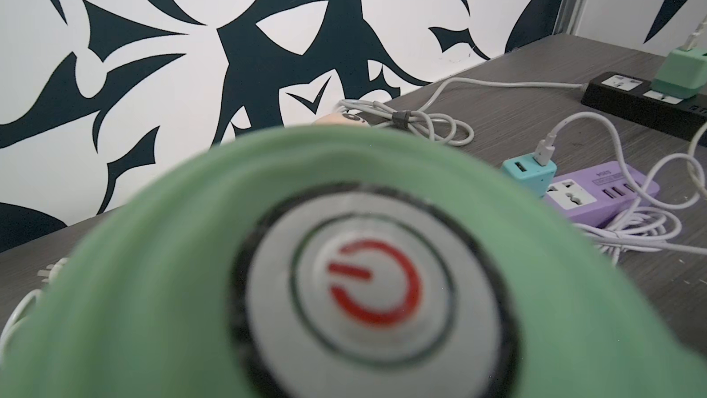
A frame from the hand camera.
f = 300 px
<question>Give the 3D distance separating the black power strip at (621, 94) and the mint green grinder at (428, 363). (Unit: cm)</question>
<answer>Around 51.9 cm</answer>
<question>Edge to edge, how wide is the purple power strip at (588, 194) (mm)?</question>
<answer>Around 80 mm</answer>
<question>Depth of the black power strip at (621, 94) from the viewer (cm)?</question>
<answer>Around 40.7 cm</answer>
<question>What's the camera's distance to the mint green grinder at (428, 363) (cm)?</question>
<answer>Around 9.5 cm</answer>
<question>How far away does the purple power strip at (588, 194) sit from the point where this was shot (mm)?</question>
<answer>Around 297 mm</answer>
